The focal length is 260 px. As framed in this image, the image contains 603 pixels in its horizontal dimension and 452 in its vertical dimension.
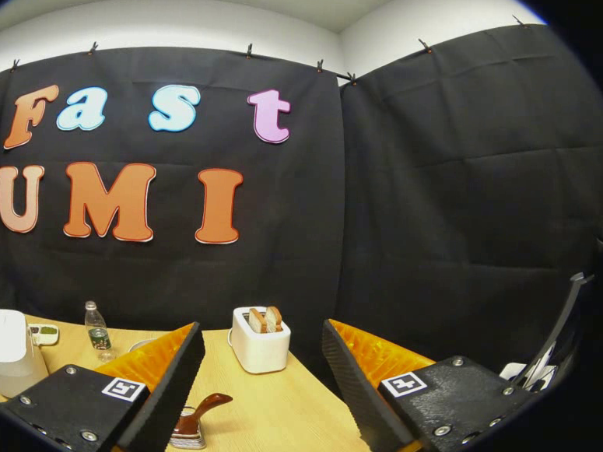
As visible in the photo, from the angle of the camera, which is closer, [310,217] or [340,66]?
[310,217]

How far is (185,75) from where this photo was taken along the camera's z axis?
761 millimetres

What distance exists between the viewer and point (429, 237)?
771 mm

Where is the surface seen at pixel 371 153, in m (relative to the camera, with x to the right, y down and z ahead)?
(0.311, -0.346, 1.014)

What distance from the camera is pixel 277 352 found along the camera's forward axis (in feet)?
1.82

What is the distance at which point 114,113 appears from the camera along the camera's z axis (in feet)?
2.11

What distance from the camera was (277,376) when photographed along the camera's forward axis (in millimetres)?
542

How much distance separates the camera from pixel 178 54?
0.73 meters

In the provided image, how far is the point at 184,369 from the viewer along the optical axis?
9.7 cm

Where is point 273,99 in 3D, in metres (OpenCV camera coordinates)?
(-0.101, -0.617, 0.946)

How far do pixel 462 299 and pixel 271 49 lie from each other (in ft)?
5.35

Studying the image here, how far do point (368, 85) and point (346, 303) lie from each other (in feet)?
3.79

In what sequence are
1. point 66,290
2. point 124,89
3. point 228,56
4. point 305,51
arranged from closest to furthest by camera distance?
point 66,290 < point 124,89 < point 228,56 < point 305,51

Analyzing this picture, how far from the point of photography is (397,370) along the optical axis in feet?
0.29

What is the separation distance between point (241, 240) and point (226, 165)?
322 mm

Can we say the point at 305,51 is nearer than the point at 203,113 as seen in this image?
No

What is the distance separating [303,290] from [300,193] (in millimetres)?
461

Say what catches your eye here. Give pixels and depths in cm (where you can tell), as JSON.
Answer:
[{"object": "white toaster", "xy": [259, 340], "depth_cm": 53.6}, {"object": "little dish", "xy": [44, 332]}, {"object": "wooden spoon", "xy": [204, 405]}, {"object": "small water bottle", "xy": [95, 330]}, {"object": "low metal chopstick holder", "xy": [187, 439]}]
